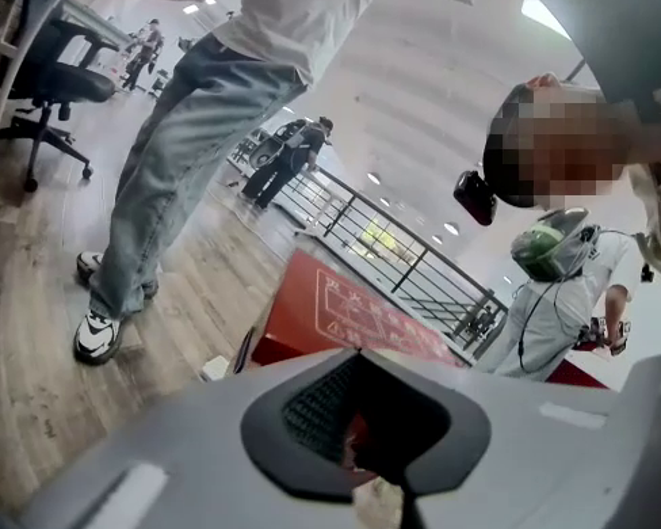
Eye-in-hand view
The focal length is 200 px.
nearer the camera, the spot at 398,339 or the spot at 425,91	the spot at 398,339
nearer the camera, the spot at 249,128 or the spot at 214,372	the spot at 249,128
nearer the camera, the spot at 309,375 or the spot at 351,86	the spot at 309,375
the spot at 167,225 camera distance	41.7 centimetres
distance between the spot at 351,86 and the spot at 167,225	479.2 centimetres
